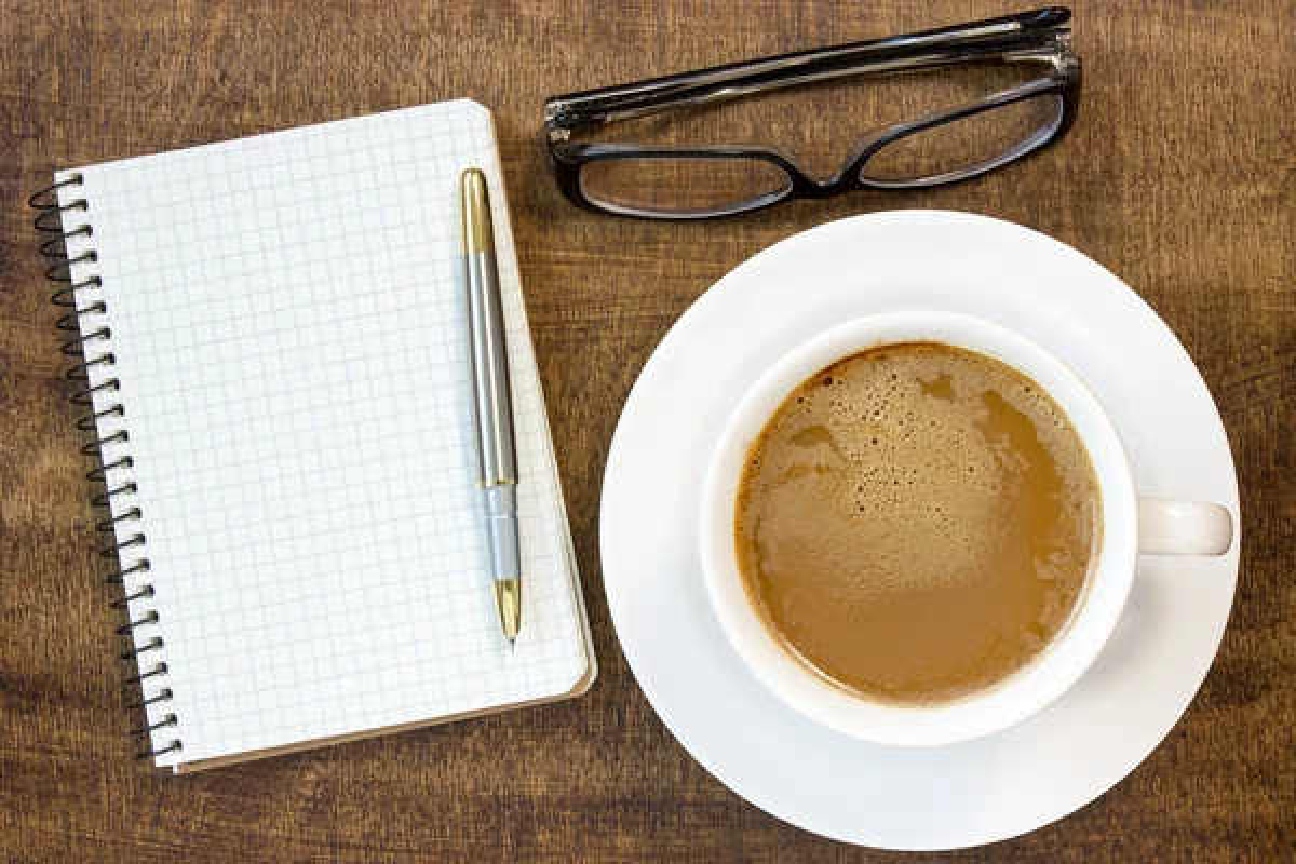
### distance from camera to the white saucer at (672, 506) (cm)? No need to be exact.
50 cm.

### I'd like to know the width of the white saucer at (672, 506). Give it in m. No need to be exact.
0.15 m.

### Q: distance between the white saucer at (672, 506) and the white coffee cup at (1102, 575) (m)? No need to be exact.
0.10 m.

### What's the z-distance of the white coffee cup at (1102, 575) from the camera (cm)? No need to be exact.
47 cm.

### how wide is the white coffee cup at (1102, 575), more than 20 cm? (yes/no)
No.

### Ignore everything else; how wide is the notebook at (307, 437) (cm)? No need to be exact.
11 cm.

